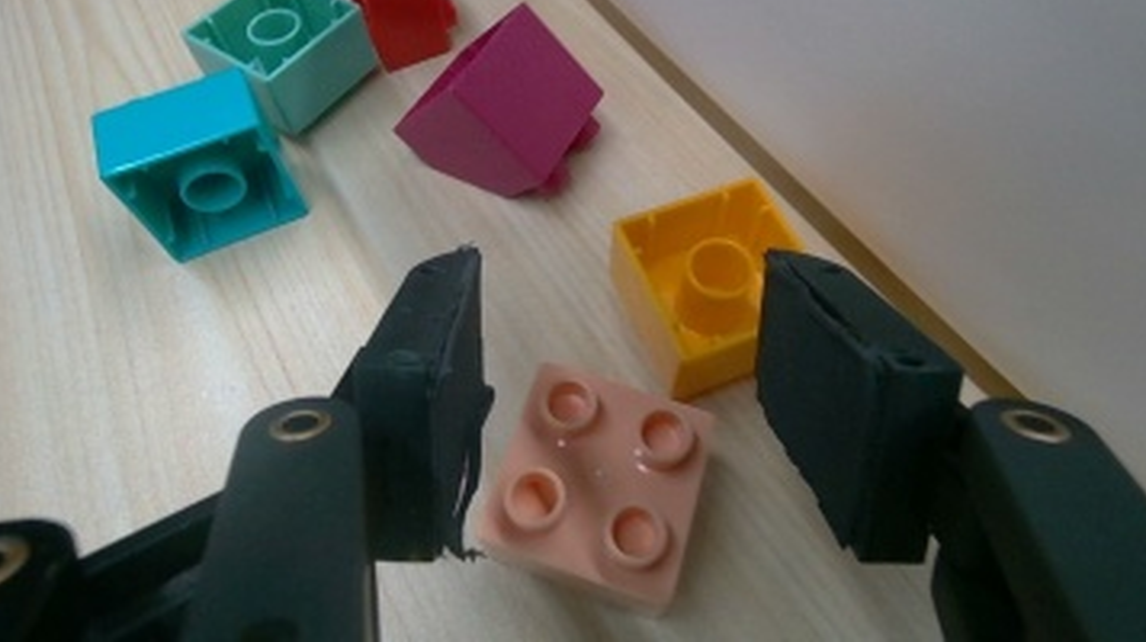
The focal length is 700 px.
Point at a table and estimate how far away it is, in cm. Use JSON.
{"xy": [11, 354], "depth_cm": 14.7}
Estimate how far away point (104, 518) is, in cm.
12.9
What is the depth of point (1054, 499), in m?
0.06
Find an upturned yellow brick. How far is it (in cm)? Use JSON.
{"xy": [704, 284], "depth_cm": 13.8}
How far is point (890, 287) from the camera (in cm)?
15.0
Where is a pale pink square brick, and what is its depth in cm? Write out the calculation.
Location: (601, 489)
Opposite edges: (568, 581), (632, 390)
Size in pixels = sqrt((632 - 568)^2 + (581 - 390)^2) = 201 px
Actual size ≈ 3.1 cm
Distance from the camera = focal length * actual size / size in pixels = 700 * 3.1 / 201 = 10.8 cm
